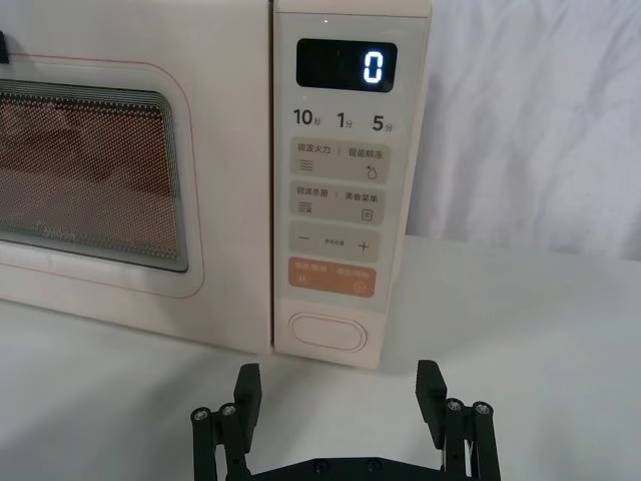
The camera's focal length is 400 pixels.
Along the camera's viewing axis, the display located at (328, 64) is 20.7 cm out.
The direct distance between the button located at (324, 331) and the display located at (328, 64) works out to 17.5 cm.
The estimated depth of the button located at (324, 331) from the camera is 28.4 cm.
